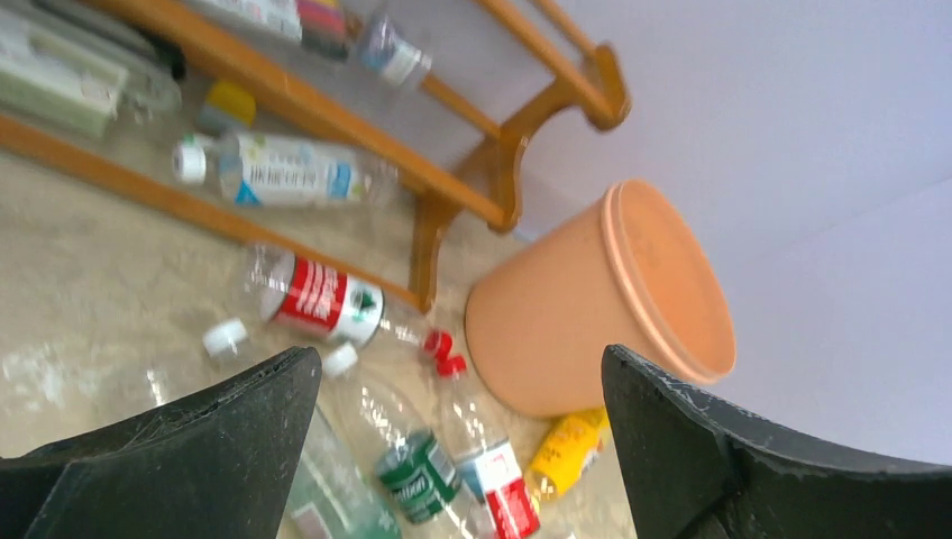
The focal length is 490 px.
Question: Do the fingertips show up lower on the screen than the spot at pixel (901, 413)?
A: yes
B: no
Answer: B

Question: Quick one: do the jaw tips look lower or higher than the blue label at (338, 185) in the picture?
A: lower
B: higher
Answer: A

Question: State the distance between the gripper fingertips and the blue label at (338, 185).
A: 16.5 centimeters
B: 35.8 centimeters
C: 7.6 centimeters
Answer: B

